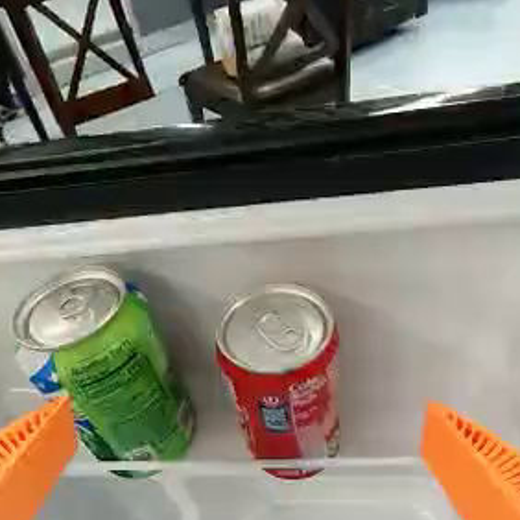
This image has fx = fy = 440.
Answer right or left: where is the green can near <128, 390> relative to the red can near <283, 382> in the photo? left
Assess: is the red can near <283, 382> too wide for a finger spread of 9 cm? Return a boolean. false
